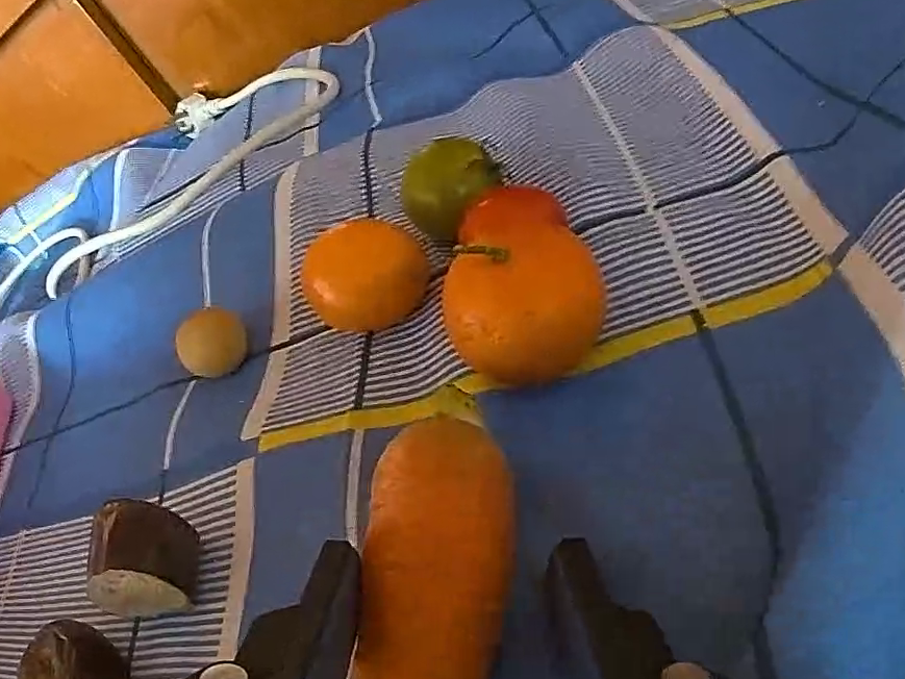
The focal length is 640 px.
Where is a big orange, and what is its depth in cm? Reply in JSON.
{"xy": [523, 296], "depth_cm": 13.7}
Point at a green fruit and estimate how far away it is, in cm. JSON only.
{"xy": [448, 174], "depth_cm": 18.7}
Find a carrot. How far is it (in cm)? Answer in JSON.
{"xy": [443, 494], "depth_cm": 11.8}
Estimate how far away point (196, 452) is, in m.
0.20
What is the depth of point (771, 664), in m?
0.09
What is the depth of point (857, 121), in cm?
15.4
